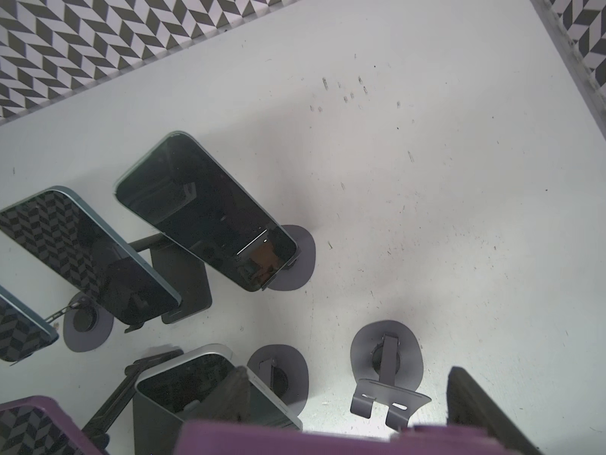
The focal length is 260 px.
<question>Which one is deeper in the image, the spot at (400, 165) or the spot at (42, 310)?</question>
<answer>spot at (42, 310)</answer>
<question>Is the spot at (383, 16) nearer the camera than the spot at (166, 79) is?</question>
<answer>yes</answer>
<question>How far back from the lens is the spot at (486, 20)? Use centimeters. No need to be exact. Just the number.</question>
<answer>34</answer>
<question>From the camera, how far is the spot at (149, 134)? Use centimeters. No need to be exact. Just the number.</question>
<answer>47</answer>
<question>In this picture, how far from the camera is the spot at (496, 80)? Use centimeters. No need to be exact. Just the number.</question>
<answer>32</answer>
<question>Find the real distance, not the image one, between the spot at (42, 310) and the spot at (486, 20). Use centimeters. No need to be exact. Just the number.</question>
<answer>78</answer>
